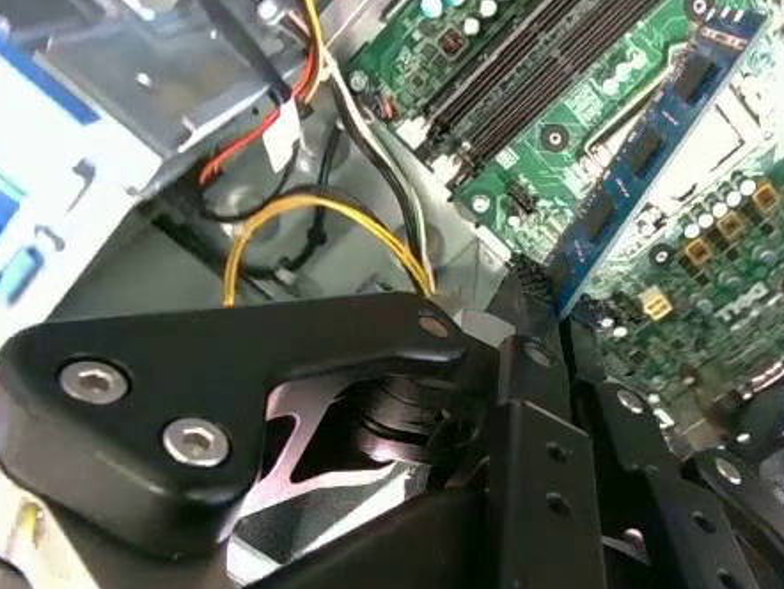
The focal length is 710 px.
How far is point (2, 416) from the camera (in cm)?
6.8
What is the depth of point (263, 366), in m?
0.086
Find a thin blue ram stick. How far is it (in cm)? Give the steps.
Position in the image: (715, 47)
Edge pixels: (553, 292), (740, 11)
Size in the image = √((740 − 553)² + (292 − 11)²) = 338 px
True size ≈ 6.9 cm
Depth = focal length × true size / size in the image = 710 × 6.9 / 338 = 14.5 cm
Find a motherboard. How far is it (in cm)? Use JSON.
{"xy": [740, 142], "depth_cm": 29.4}
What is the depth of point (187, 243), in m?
0.332
